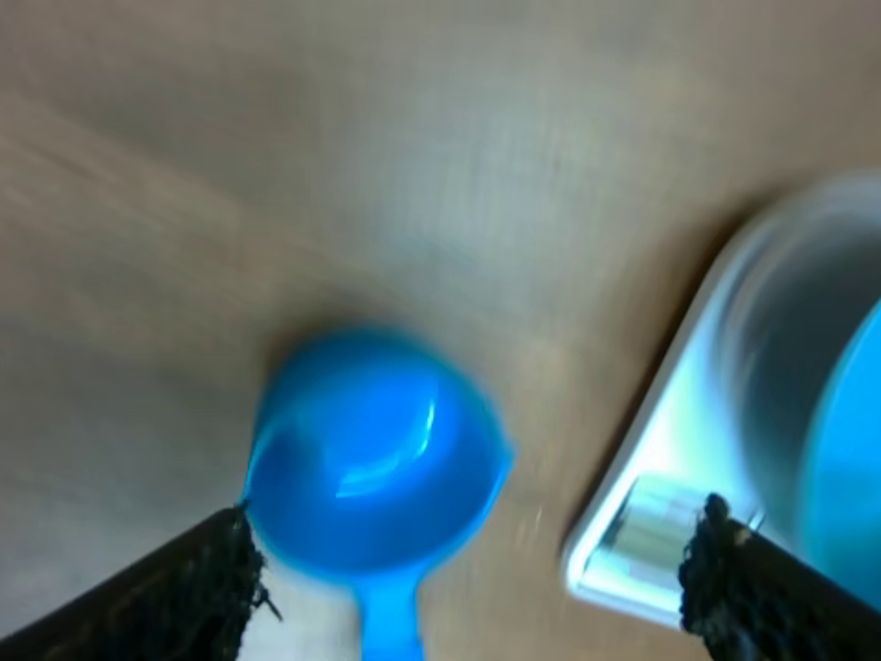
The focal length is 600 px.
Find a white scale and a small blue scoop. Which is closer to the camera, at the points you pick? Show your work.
White scale: at (872, 210), depth ≈ 29.0 cm
Small blue scoop: at (382, 456), depth ≈ 24.2 cm
Depths: 24.2 < 29.0
Closer to the camera: small blue scoop
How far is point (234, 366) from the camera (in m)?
0.236
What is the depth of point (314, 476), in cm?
23.4
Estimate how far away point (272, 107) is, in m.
0.223
